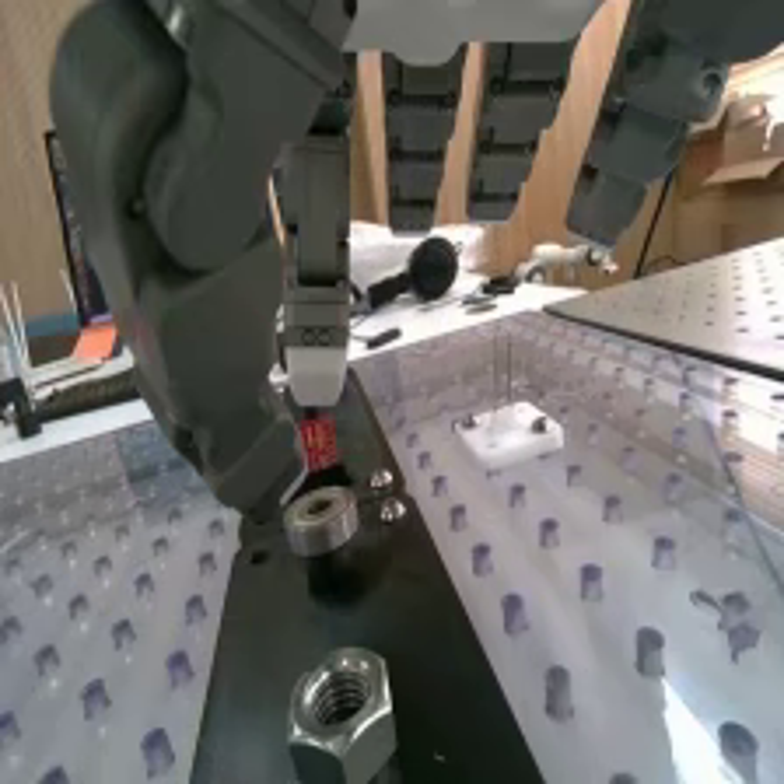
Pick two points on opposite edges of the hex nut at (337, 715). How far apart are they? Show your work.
Physical span ≈ 1.9 cm
Edges: (288, 715), (393, 715)
Span in pixels = 393 - 288 = 105 px
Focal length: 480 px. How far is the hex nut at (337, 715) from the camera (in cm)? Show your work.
Depth = focal length × physical span / span in pixels = 480 × 1.9 / 105 = 8.7 cm
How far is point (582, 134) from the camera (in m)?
2.744
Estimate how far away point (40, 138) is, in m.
2.306
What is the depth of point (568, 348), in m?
0.331
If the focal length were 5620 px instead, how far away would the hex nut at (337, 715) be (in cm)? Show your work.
Depth = focal length × physical span / span in pixels = 5620 × 1.9 / 105 = 101.7 cm
